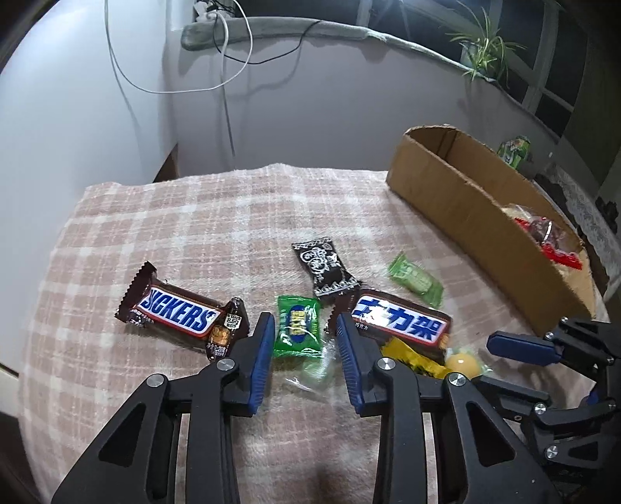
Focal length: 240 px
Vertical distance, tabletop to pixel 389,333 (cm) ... 1.9
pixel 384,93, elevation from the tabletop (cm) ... 2.0
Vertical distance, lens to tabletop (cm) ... 12.9
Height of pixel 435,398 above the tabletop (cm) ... 5.8
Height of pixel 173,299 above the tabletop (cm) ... 1.7
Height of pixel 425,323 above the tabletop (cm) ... 2.2
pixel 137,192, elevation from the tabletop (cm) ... 0.0
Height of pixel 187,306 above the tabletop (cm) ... 1.6
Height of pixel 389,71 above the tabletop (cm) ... 8.6
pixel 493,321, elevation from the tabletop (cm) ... 0.0
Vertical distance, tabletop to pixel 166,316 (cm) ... 1.6
